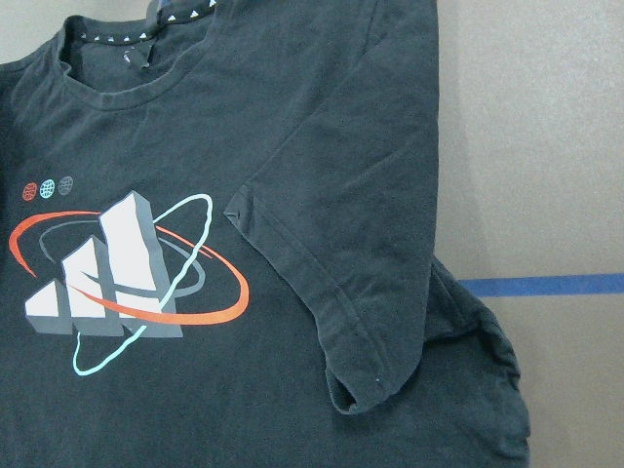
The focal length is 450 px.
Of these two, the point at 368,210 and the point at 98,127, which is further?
the point at 98,127

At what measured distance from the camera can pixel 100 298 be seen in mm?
351

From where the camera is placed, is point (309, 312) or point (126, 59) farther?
point (126, 59)

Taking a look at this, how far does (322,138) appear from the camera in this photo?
30.3 cm

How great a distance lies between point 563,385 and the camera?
224 millimetres

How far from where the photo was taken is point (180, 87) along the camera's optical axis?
0.371 m

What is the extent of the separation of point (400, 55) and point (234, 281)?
187 millimetres

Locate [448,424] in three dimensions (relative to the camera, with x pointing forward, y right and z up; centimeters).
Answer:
(23.0, 6.9, -9.8)

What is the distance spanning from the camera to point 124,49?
0.413 meters

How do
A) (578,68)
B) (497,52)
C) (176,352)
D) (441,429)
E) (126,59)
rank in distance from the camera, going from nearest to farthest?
(441,429)
(578,68)
(497,52)
(176,352)
(126,59)

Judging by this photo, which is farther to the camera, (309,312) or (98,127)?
(98,127)

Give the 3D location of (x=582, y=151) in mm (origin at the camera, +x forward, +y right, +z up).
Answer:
(247, 148, 45)

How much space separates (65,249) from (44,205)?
0.056m

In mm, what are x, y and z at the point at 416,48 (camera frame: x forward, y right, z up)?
(293, 67, 120)

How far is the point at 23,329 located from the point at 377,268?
12.28 inches

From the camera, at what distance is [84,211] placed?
383 millimetres

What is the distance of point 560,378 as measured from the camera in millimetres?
225

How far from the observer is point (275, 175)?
12.29 inches

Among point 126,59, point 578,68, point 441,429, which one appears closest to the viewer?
point 441,429

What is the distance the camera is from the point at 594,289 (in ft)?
0.751

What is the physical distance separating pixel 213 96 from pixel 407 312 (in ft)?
0.766

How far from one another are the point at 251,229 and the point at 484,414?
0.180m

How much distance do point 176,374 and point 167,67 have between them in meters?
0.253
